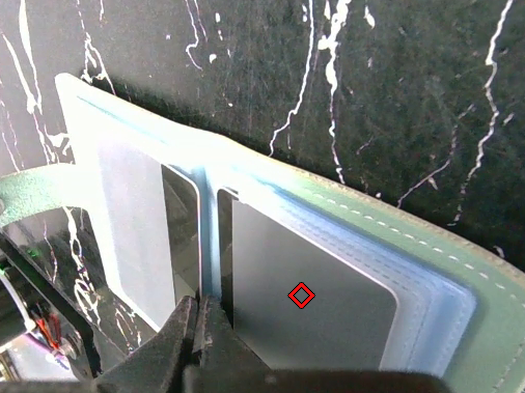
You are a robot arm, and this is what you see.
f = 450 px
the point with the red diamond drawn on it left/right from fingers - Right 2.8 centimeters
